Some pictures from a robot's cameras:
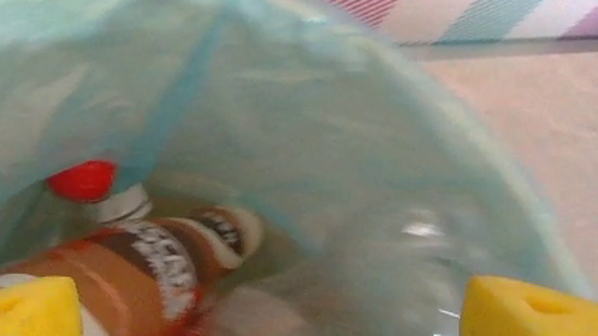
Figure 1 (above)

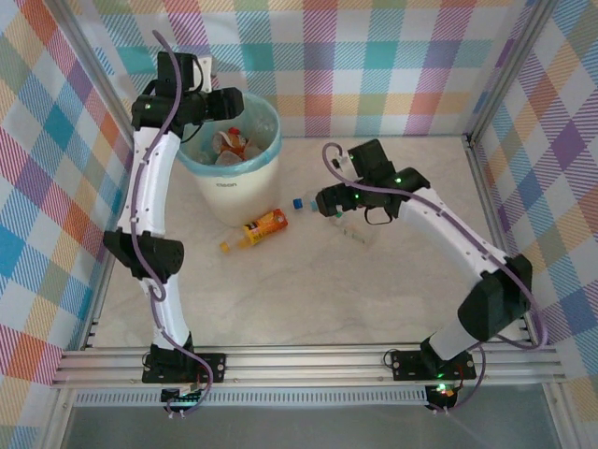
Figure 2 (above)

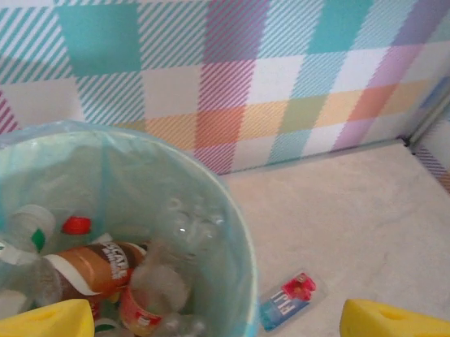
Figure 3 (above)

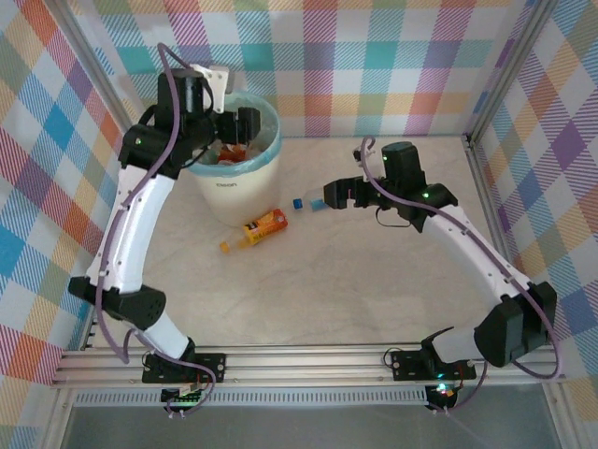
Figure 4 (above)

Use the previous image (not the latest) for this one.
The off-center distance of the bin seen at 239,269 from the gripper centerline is 0.8 inches to the right.
